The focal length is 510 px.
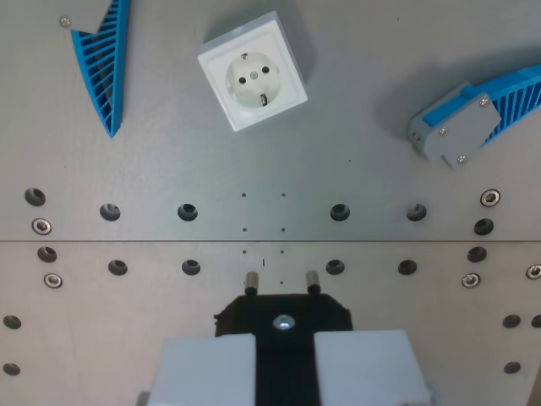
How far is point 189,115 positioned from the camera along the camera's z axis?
429 millimetres

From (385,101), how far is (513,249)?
0.666ft

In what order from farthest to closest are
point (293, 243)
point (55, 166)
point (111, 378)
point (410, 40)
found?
point (111, 378) > point (293, 243) > point (55, 166) > point (410, 40)

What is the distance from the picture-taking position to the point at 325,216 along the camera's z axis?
1.564 feet

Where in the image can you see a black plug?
(282,318)

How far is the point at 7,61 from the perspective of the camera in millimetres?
408

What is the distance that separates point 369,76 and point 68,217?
0.296 meters

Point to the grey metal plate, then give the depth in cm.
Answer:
(169, 160), 44.7 cm

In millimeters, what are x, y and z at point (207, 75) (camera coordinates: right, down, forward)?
(-46, -93, 364)

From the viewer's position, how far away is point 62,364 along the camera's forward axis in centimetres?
55.6

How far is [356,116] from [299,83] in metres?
0.081

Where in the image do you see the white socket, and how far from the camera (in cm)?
(251,71), 38.0 cm

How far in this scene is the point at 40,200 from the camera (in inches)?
18.28

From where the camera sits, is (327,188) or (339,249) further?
(339,249)

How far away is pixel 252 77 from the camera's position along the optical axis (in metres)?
0.383

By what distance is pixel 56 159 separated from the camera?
17.55 inches

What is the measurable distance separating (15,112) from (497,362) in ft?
1.770

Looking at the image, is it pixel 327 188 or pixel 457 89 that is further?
pixel 327 188

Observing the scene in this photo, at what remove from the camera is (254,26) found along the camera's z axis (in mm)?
363

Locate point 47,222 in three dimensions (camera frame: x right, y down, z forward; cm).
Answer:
(-20.7, 1.4, 47.5)
